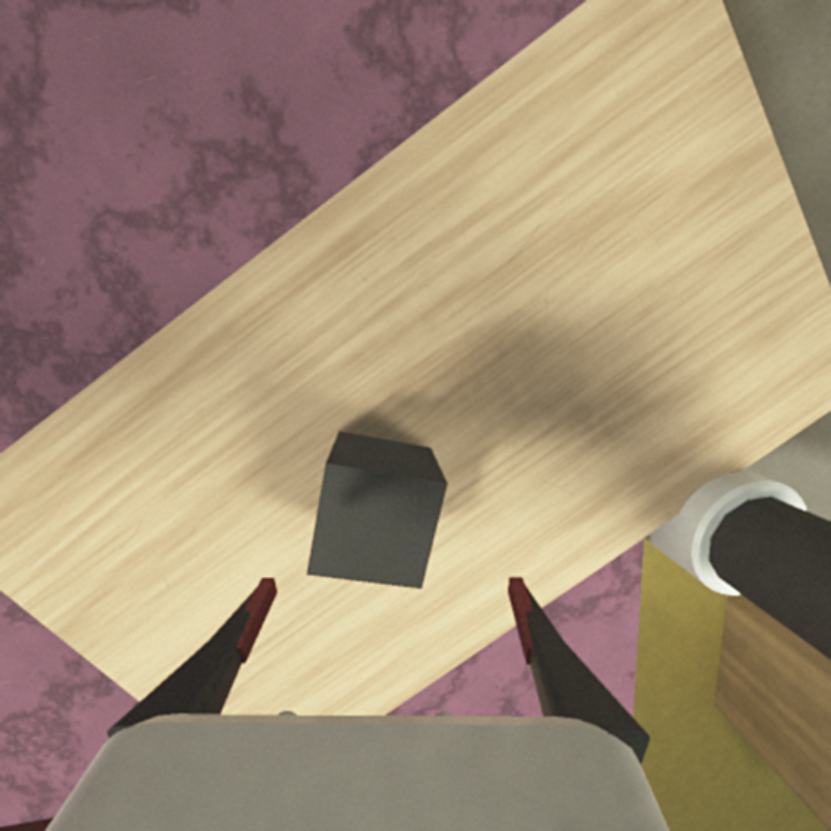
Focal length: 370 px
Input: Is the gripper currently to the right of the block, so that it must move left?
(A) Yes
(B) No
Output: A
Input: Would a 10 centimeters advance of the TCP along its approach vector fall short of the block?
(A) Yes
(B) No
Output: B
Input: Hey, is pixel [9, 242] within 49 centimeters of your fingertips right now?
(A) Yes
(B) No
Output: A
Input: fingers -> pixel [100, 85]: lateral, vertical, depth?
(A) 15 centimeters left, 20 centimeters down and 12 centimeters forward
(B) 15 centimeters right, 20 centimeters down and 12 centimeters forward
(C) 15 centimeters right, 20 centimeters up and 12 centimeters forward
(D) 15 centimeters left, 20 centimeters up and 12 centimeters forward
Output: D
Input: how far left or right do the fingers have to go to be in line with pixel [573, 70]
(A) 9 centimeters left
(B) 9 centimeters right
Output: B
Input: Can you tell how far pixel [573, 70] is from the camera?
(A) 35 centimeters
(B) 12 centimeters
(C) 59 centimeters
(D) 21 centimeters
Output: D
